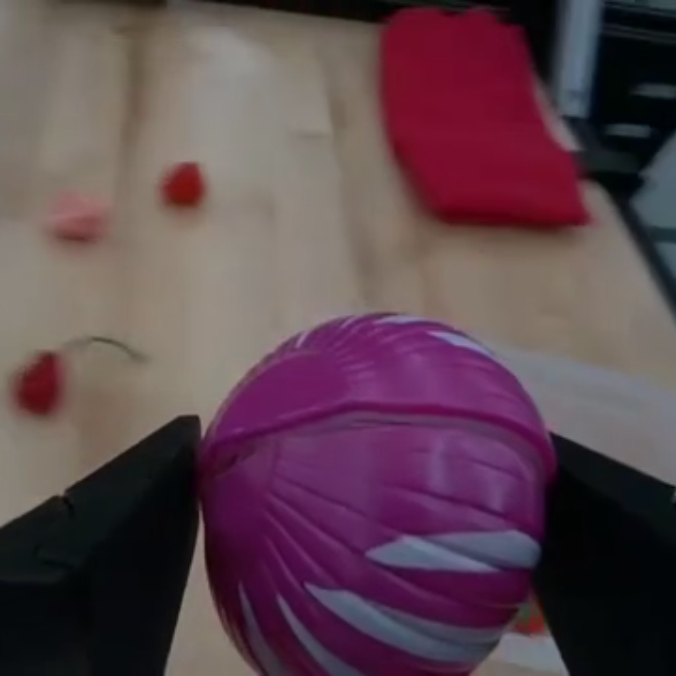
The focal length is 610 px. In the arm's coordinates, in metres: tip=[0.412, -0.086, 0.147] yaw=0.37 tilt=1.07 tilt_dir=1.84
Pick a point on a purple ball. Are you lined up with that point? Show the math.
Purple ball: at (374, 496)
Spot straight below the gripper: (349, 449)
Gap right in the image ≈ -0.004 m
Gap up in the image ≈ -0.022 m
Image right, in the arm's axes = (cos(yaw), sin(yaw)) = (cos(0.37), sin(0.37)) = (0.932, 0.362)
Image up, in the arm's axes = (-sin(yaw), cos(yaw)) = (-0.362, 0.932)
Move = gap right × image right + gap up × image up = -0.004 × (0.932, 0.362) + (-0.022) × (-0.362, 0.932) = (0.004, -0.022) m
New position = tip + move = (0.412, -0.086) + (0.004, -0.022) = (0.416, -0.108) m
Length of the move = √(0.004² + (-0.022)²) = 0.022 m
Lined up (within 0.02 m)? 0.022 ≥ 0.02, so no
